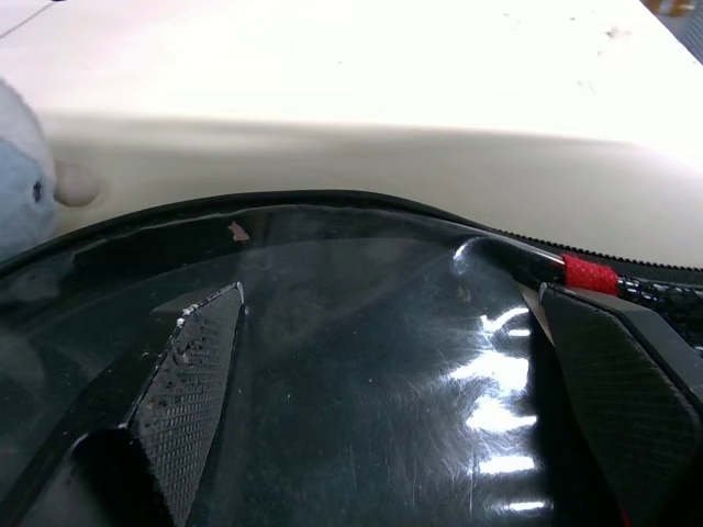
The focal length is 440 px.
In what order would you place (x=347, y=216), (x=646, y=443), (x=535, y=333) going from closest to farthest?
(x=646, y=443)
(x=535, y=333)
(x=347, y=216)

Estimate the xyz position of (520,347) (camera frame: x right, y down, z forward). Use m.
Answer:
(0.039, 0.019, 0.099)

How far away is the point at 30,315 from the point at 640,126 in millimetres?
242

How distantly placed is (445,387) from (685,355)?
0.045 m

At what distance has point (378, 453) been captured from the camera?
3.43 inches

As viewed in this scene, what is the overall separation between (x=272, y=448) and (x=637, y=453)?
65 mm

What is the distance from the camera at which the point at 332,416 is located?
92mm

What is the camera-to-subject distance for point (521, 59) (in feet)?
0.772

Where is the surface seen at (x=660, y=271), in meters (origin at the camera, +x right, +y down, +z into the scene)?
(0.079, 0.002, 0.108)

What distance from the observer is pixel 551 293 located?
9.8cm

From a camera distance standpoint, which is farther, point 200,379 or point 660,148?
point 660,148

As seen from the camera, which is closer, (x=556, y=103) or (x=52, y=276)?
(x=52, y=276)

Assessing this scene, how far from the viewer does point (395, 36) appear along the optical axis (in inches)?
9.94

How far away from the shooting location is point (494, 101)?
0.205m

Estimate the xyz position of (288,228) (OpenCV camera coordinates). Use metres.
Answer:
(-0.018, -0.011, 0.125)

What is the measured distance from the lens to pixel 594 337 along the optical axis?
3.09 inches

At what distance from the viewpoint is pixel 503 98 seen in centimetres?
20.7

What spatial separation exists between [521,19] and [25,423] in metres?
0.321

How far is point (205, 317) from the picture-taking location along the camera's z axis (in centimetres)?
8.2

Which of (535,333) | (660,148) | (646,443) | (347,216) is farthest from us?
(660,148)

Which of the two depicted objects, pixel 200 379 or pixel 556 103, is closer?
pixel 200 379

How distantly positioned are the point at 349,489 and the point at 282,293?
0.049 metres

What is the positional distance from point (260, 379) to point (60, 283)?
6.4 centimetres
